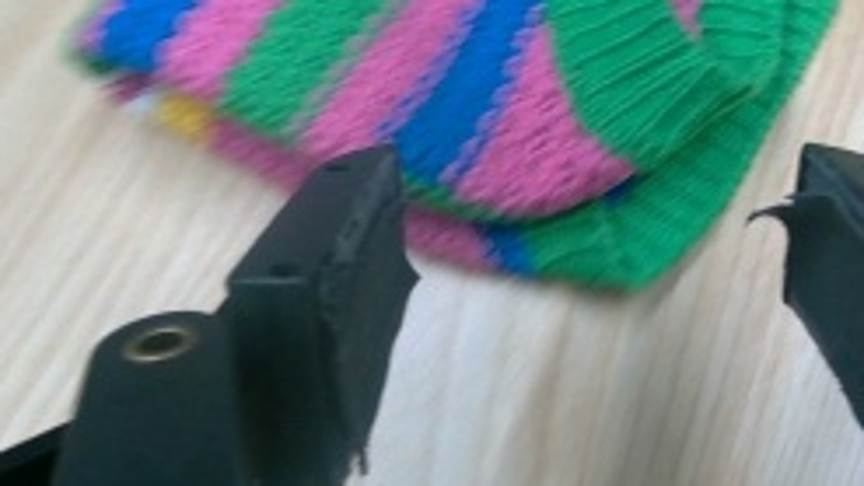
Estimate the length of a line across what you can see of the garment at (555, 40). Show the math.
Actual size ≈ 15.9 cm
Edge pixels: (82, 40), (816, 40)
Size in pixels = 816 − 82 = 734 px
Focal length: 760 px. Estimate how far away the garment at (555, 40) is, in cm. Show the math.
Distance from the camera = focal length × actual size ÷ size in pixels = 760 × 15.9 ÷ 734 = 16.5 cm
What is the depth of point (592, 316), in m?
0.142
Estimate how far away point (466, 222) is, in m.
0.148
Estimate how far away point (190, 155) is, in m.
0.165
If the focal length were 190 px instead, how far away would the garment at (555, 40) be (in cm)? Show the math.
Distance from the camera = focal length × actual size ÷ size in pixels = 190 × 15.9 ÷ 734 = 4.1 cm
